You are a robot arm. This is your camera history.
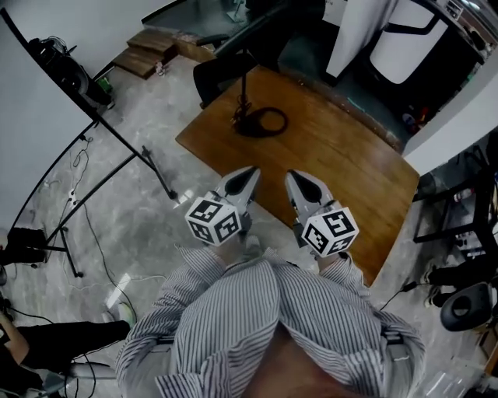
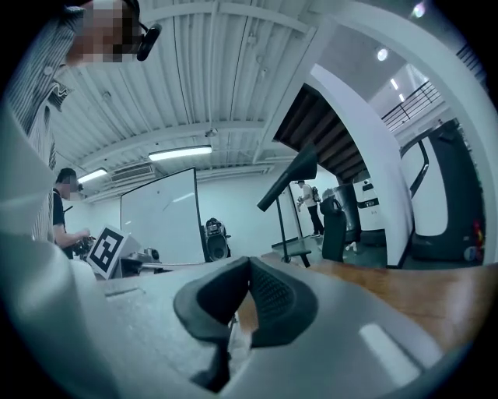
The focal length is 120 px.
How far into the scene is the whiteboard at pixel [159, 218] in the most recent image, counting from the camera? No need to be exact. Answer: 1.0m
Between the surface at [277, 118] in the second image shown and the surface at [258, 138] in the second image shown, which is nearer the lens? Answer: the surface at [277, 118] in the second image shown
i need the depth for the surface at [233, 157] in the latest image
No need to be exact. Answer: 3.2m
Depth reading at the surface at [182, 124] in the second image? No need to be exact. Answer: 1.8m
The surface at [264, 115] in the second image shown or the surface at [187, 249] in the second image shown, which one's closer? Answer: the surface at [187, 249] in the second image shown
